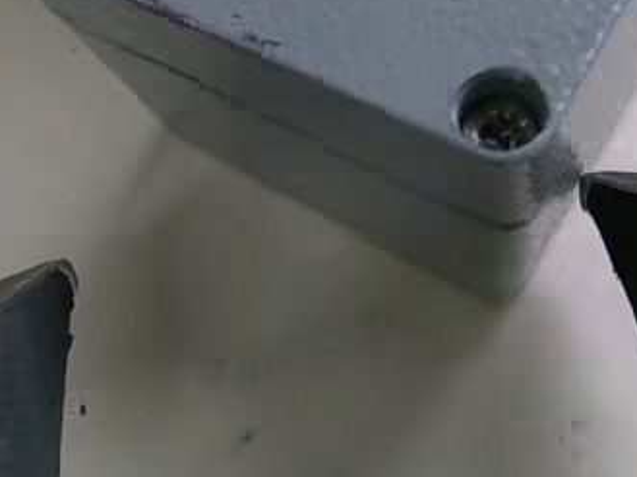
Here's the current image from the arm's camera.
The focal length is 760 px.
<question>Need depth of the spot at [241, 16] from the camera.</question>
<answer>Close to 74 millimeters.</answer>
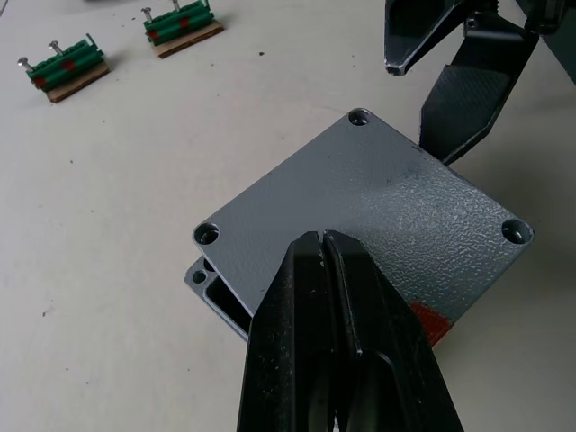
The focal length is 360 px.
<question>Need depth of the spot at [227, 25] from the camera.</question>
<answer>Close to 252 millimeters.</answer>
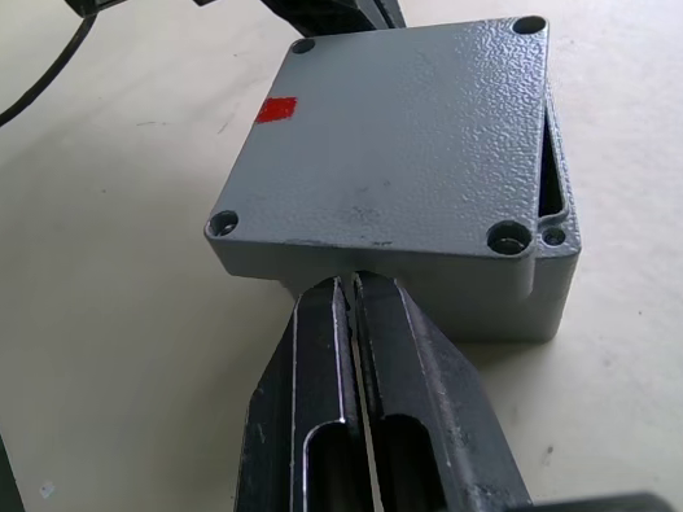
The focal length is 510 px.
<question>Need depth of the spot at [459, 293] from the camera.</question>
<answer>Close to 105 millimeters.</answer>
